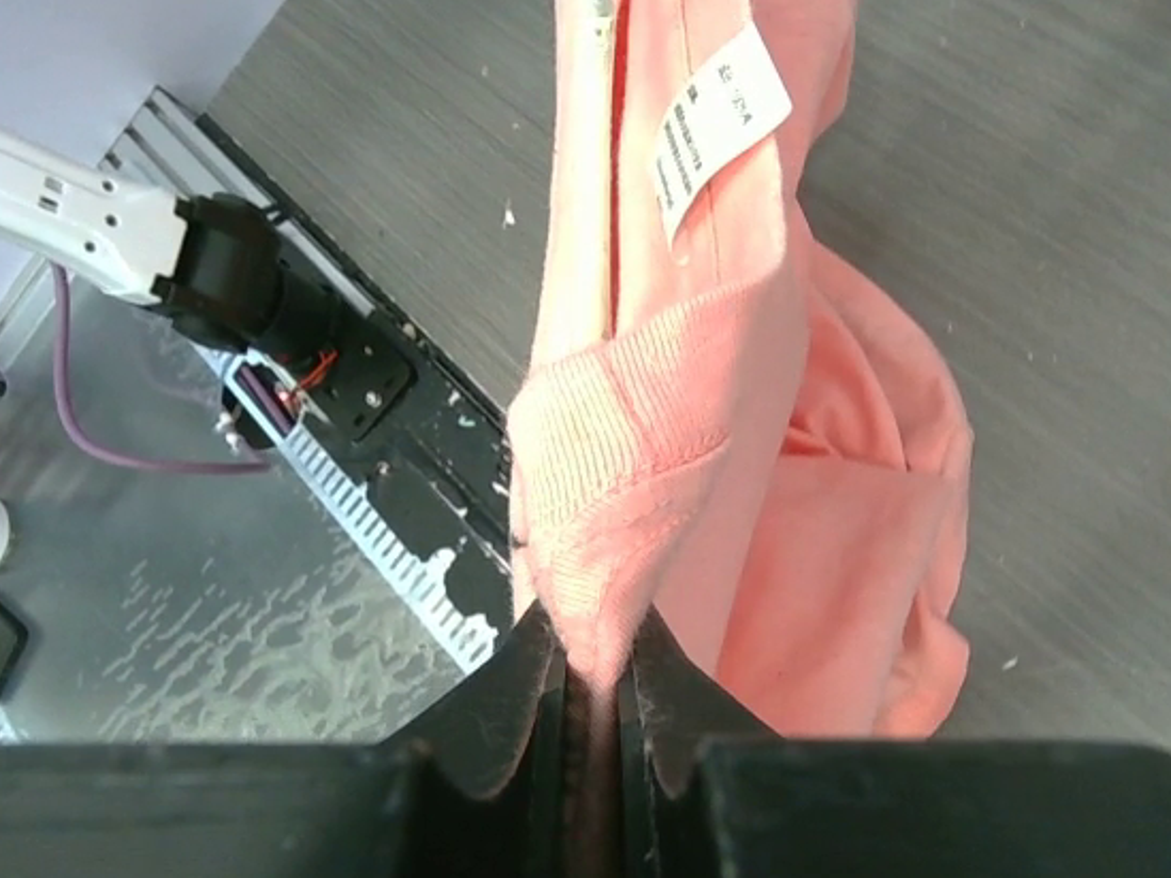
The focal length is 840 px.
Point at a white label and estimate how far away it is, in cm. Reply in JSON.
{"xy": [732, 103], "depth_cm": 14.8}
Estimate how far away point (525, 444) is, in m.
0.11
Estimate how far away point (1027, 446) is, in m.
0.44
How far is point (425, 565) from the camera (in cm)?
56.3
